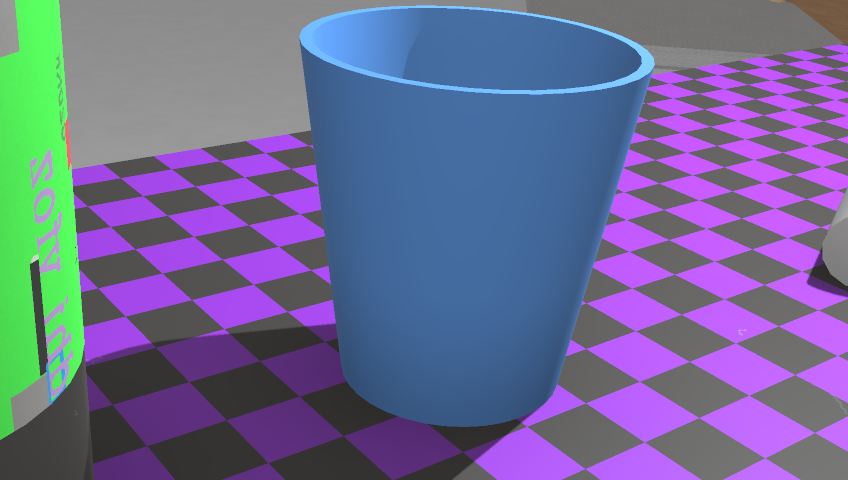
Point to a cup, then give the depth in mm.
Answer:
(464, 196), 237 mm

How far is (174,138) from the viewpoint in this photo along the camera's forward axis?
2.335 meters

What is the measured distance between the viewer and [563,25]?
293 millimetres

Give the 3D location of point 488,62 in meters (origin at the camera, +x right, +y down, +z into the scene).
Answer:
(0.018, -0.050, 0.304)

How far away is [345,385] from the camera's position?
28.8 cm

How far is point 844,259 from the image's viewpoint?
363 mm

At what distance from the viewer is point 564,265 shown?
25.7cm

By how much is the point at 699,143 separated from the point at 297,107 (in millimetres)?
2158

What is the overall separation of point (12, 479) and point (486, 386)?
11.6 cm

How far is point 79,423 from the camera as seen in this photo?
0.707 feet

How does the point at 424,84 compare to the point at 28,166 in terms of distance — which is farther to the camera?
the point at 424,84

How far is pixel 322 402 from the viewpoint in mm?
279

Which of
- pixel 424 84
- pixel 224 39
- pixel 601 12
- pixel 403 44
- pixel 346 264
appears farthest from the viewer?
pixel 224 39

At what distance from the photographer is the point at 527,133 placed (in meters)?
0.230

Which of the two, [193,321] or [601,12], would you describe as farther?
[601,12]

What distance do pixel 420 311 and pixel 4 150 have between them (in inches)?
4.34

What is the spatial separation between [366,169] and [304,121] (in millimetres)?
2287

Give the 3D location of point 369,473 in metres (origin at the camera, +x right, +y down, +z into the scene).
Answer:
(-0.013, 0.055, 0.253)
